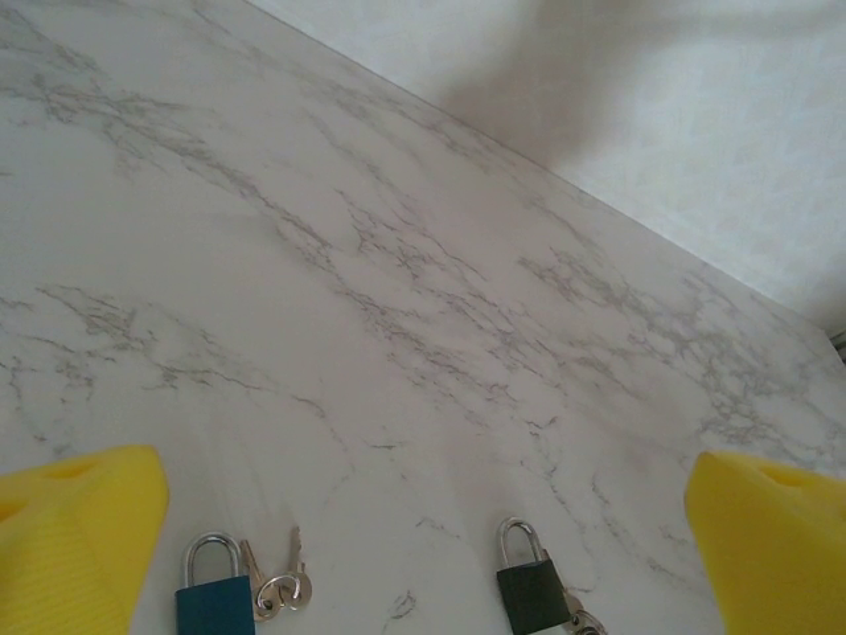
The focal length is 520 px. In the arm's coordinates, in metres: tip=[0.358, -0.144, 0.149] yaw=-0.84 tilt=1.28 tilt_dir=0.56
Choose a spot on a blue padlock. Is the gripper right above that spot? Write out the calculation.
Blue padlock: at (216, 606)
Going straight down, the gripper lands at: (239, 607)
Error right in the picture ~ -0.008 m
Error up in the picture ~ 0.000 m
Picture right, in the arm's axes = (cos(yaw), sin(yaw)) = (cos(-0.84), sin(-0.84)) = (0.667, -0.745)
Picture up, in the arm's axes = (-sin(yaw), cos(yaw)) = (0.745, 0.667)
Move = error right * picture right + error up * picture up = -0.008 * (0.667, -0.745) + 0.000 * (0.745, 0.667) = (-0.005, 0.006) m
Goal = tip + move = (0.358, -0.144) + (-0.005, 0.006) = (0.353, -0.138) m
Distance to move = sqrt((-0.005)**2 + 0.006**2) = 0.008 m
Lined up (within 0.02 m)? 0.008 < 0.02, so yes
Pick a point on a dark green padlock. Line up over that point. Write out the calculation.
Dark green padlock: at (533, 593)
Going straight down, the gripper lands at: (239, 607)
Error right in the picture ~ 0.131 m
Error up in the picture ~ 0.022 m
Picture right, in the arm's axes = (cos(yaw), sin(yaw)) = (cos(-0.84), sin(-0.84)) = (0.667, -0.745)
Picture up, in the arm's axes = (-sin(yaw), cos(yaw)) = (0.745, 0.667)
Move = error right * picture right + error up * picture up = 0.131 * (0.667, -0.745) + 0.022 * (0.745, 0.667) = (0.104, -0.083) m
Goal = tip + move = (0.358, -0.144) + (0.104, -0.083) = (0.462, -0.227) m
Distance to move = sqrt(0.104**2 + (-0.083)**2) = 0.133 m
Lined up before moving (within 0.02 m)? 0.133 >= 0.02, so no
